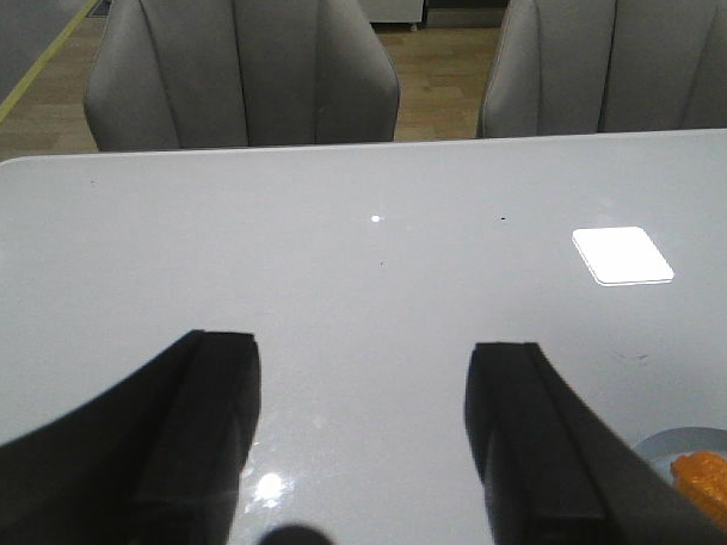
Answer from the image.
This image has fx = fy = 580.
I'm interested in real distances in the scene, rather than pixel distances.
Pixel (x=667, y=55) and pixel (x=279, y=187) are 0.693 meters apart.
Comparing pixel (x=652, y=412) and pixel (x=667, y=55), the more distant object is pixel (x=667, y=55).
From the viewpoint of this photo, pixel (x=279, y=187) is 0.725 meters away.
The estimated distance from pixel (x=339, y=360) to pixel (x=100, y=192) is 0.391 meters.
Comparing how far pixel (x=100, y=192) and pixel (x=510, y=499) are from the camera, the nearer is pixel (x=510, y=499).
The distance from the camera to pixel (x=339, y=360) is 0.522 meters.
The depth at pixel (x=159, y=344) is 0.533 meters.
